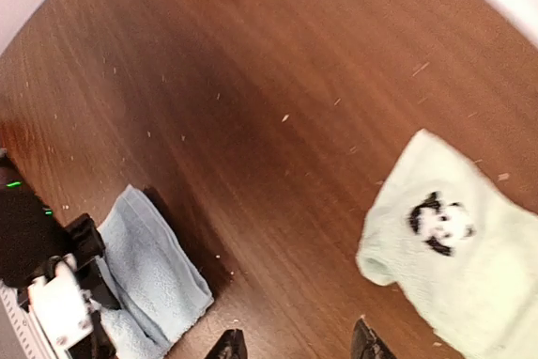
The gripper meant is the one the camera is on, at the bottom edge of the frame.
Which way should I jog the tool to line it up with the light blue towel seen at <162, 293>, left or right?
left
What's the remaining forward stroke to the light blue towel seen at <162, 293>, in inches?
6 in
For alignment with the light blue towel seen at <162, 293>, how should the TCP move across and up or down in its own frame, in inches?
left: 5 in, down: 6 in
